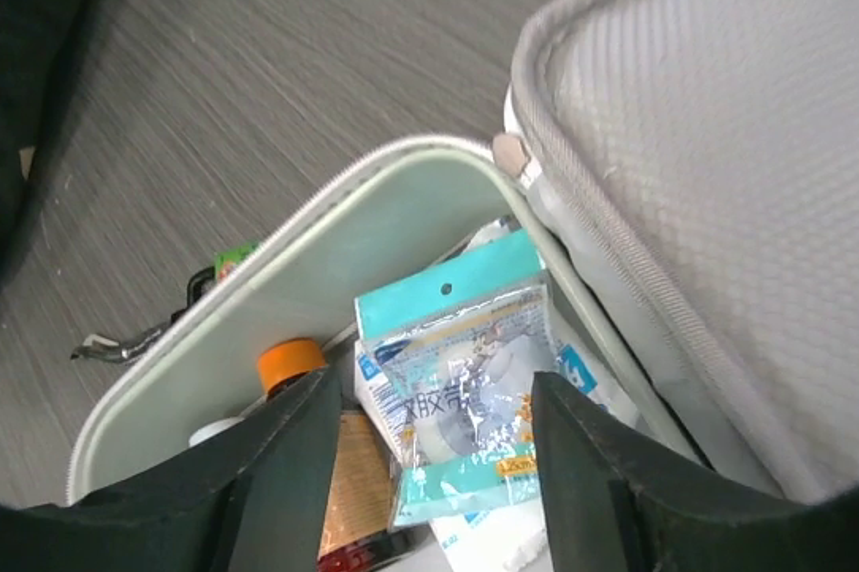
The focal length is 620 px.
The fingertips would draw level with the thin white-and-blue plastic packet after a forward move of 5.5 cm.
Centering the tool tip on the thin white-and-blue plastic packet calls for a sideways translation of 0.7 cm right.
